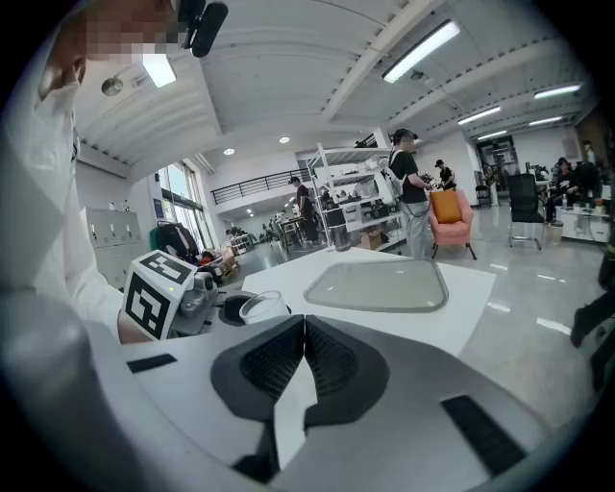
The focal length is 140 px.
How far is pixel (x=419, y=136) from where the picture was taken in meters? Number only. 3.43
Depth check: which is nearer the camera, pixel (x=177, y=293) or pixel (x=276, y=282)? pixel (x=177, y=293)
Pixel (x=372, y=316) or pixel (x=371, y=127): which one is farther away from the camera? pixel (x=371, y=127)
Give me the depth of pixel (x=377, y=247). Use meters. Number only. 2.33
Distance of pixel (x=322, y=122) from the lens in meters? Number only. 2.33
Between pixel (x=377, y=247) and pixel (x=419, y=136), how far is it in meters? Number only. 4.57
